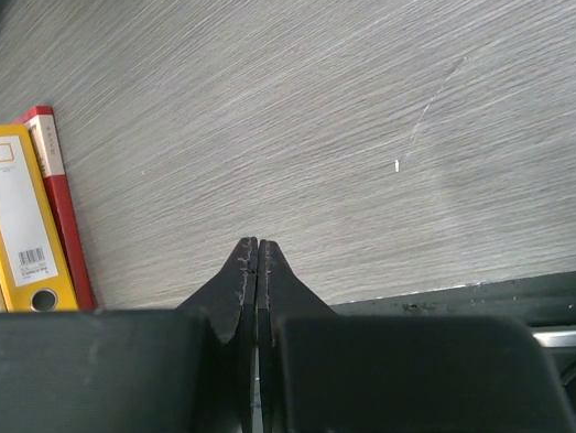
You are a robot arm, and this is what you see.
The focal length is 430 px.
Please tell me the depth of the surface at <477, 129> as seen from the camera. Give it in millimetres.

Approx. 290mm.

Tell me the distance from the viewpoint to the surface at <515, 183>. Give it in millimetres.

Approx. 284mm.

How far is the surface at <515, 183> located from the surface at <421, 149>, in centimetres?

Approx. 6.5cm.

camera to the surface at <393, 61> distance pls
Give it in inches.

Approx. 12.2in.

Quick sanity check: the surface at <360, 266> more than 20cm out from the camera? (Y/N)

Y.

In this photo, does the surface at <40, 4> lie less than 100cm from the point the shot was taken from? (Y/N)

Y.

